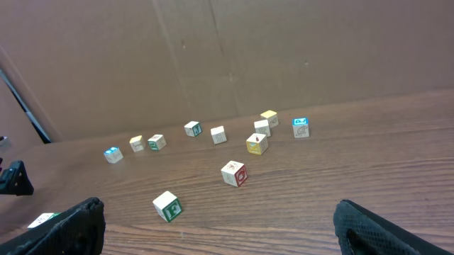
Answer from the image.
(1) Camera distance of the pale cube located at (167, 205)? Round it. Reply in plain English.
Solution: The range from the camera to the pale cube located at (167, 205) is 35 cm.
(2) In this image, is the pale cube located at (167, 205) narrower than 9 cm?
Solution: yes
